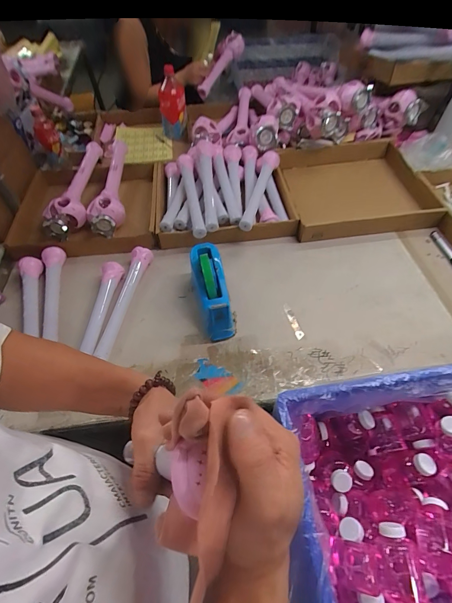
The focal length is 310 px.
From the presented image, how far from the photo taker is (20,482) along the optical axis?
0.243 meters

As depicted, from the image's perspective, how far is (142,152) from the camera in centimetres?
118.4

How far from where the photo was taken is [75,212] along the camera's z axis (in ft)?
2.750

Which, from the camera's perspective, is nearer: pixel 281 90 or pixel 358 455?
pixel 358 455

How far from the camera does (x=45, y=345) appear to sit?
0.358 m

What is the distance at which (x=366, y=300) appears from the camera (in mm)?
709

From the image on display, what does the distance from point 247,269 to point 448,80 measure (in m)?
1.062

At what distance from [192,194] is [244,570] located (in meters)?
0.828

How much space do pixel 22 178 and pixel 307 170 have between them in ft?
3.028

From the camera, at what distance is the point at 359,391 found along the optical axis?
0.480 meters

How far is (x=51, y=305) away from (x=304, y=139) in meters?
0.932

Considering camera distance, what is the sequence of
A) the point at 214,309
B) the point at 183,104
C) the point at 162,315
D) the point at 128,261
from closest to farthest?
the point at 214,309
the point at 162,315
the point at 128,261
the point at 183,104

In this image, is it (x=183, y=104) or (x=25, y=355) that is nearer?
(x=25, y=355)

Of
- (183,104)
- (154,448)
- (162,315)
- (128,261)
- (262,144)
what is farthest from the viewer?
(183,104)

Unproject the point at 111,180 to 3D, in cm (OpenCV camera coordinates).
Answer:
(-34.8, -36.9, 93.8)

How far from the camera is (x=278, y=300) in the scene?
73.1 centimetres

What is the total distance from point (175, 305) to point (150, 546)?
0.510m

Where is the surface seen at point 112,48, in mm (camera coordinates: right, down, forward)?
(-562, -1246, 1519)

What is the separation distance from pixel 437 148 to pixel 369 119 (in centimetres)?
26.3

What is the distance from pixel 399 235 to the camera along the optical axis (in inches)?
33.18

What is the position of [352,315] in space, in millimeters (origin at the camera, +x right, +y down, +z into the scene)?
(281, 31, 682)

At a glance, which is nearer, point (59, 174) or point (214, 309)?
point (214, 309)

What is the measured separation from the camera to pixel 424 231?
854mm
